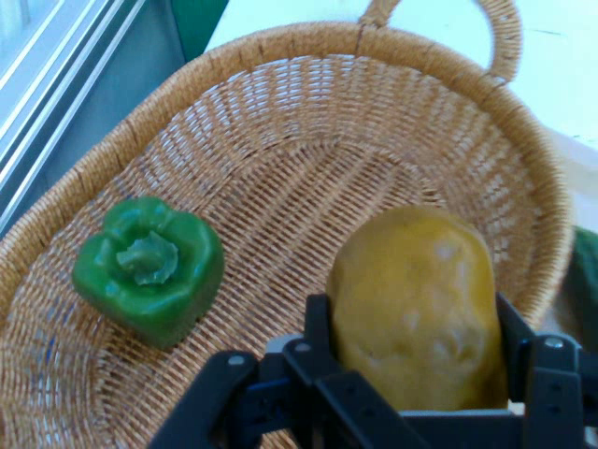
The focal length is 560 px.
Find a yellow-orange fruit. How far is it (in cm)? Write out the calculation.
Position in the image: (415, 318)
Edges: (332, 322), (494, 302)
Span in pixels = sqrt((494 - 332)^2 + (322 - 302)^2) = 163 px
True span: about 4.5 cm
Distance from the camera = focal length * true span / span in pixels = 560 * 4.5 / 163 = 15.5 cm
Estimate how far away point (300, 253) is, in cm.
37.7
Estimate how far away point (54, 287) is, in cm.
33.9
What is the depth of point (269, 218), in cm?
39.2
